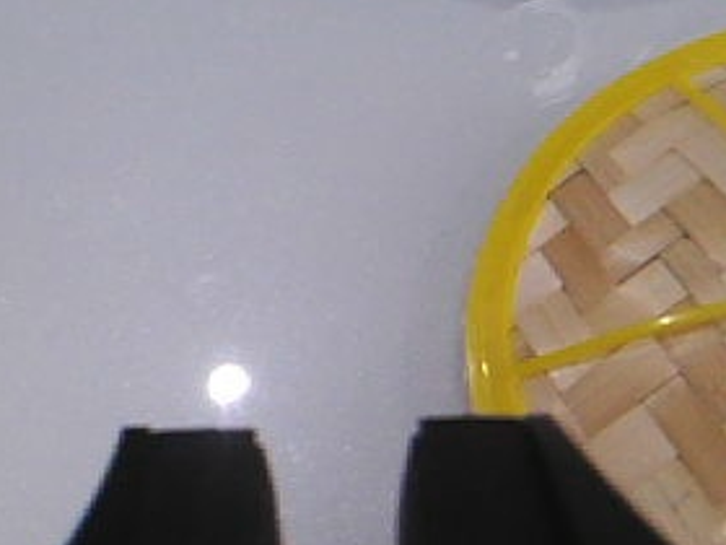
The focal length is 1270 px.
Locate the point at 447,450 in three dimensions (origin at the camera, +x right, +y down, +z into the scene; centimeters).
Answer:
(0.7, 1.5, 10.8)

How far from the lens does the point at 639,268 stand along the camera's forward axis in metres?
0.371

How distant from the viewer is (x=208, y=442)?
106mm

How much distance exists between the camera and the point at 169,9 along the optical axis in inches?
20.11

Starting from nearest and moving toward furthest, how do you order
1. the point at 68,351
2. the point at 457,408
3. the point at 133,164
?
the point at 457,408 < the point at 68,351 < the point at 133,164

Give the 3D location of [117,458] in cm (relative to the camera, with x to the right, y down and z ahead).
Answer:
(-2.0, 1.5, 10.3)

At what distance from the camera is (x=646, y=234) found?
0.375 m

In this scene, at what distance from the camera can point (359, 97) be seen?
465 millimetres

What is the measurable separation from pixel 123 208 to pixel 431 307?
0.124m

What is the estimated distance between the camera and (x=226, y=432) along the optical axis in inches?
4.28

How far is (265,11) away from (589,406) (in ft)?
0.728

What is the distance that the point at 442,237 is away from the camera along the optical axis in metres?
0.426

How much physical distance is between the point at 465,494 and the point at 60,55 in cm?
44.1

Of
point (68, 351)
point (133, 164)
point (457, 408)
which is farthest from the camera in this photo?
point (133, 164)

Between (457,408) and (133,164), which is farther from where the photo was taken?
(133,164)

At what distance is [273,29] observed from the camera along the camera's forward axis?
492 mm

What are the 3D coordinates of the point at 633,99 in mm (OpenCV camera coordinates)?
(87, -55, 411)

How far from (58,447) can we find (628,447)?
0.181 m

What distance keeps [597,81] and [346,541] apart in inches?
7.13

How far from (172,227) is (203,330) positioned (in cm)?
4.6

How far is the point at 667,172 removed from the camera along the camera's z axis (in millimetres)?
385

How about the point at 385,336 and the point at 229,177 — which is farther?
the point at 229,177
